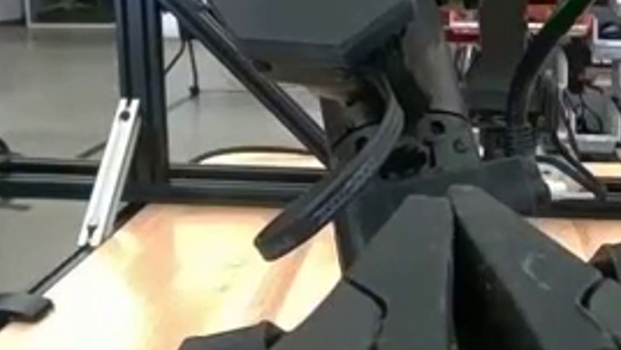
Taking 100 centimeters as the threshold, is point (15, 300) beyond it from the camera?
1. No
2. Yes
1.
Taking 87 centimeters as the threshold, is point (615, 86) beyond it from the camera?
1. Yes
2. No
1.
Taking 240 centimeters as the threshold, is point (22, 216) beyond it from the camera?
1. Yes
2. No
1.
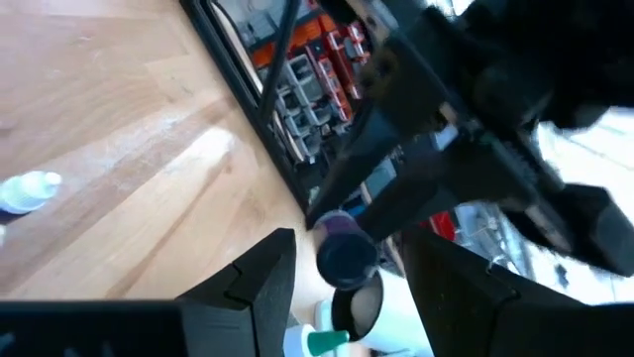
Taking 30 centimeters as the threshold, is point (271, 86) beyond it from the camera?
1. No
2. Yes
2.
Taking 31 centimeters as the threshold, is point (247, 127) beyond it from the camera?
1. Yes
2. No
1.
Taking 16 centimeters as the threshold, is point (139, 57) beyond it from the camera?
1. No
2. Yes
2.
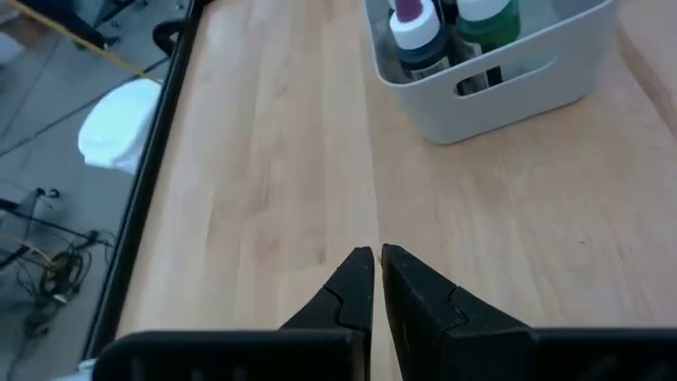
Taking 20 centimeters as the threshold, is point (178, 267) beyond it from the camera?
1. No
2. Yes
2.
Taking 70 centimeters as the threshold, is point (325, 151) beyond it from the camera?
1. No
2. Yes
1.
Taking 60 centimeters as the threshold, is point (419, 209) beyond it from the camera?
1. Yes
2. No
2.
